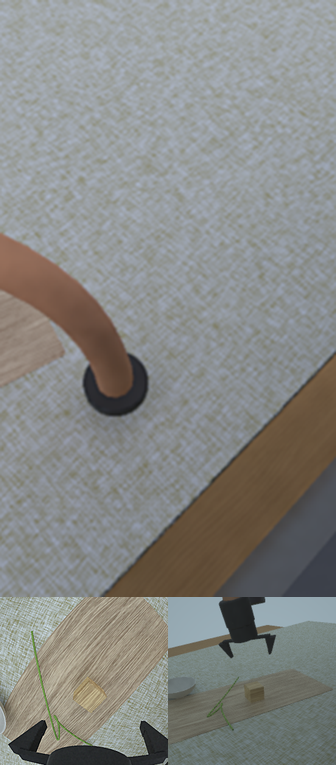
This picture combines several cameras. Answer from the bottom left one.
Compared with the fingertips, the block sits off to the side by 0.009 metres to the left.
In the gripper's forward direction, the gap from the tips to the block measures 0.086 metres.
